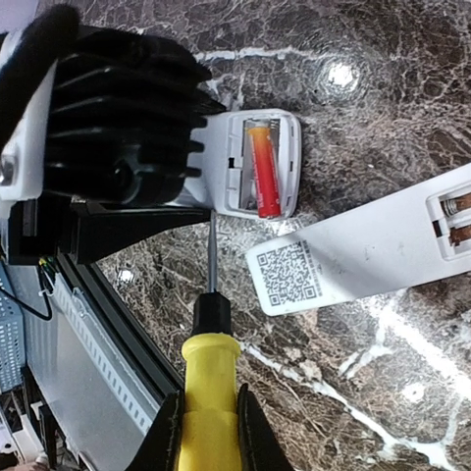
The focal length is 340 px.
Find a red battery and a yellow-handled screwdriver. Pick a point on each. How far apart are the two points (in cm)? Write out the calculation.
Red battery: at (268, 195), depth ~ 15.0 cm
Yellow-handled screwdriver: at (211, 352), depth ~ 9.7 cm
Gap across the image ~ 5.9 cm
Depth gap = 15.0 - 9.7 = 5.3 cm
Straight-line distance = sqrt(gap across the image**2 + depth gap**2) = sqrt(5.9**2 + 5.3**2) = 7.9 cm
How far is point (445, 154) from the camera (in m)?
0.11
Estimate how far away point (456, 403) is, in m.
0.11
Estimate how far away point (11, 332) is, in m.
0.60
